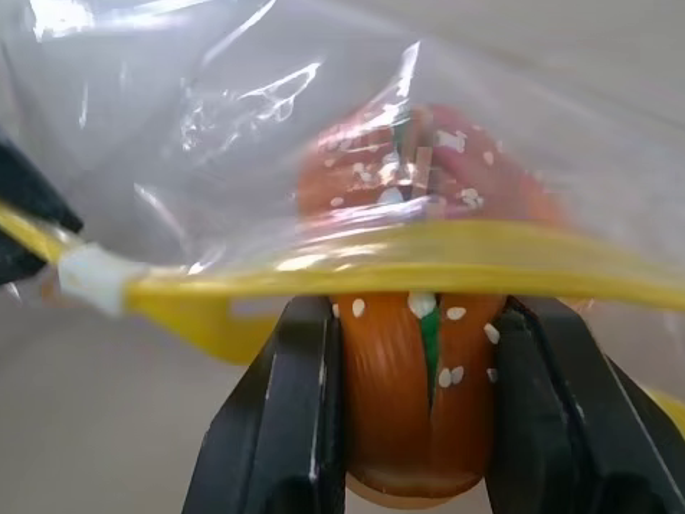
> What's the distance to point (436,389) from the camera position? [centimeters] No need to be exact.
7 centimeters
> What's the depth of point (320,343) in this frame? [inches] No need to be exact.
3 inches
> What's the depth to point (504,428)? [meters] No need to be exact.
0.07 meters
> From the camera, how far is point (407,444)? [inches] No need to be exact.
3 inches
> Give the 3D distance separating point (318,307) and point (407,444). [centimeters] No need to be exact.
2 centimeters
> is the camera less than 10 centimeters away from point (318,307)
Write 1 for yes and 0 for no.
1
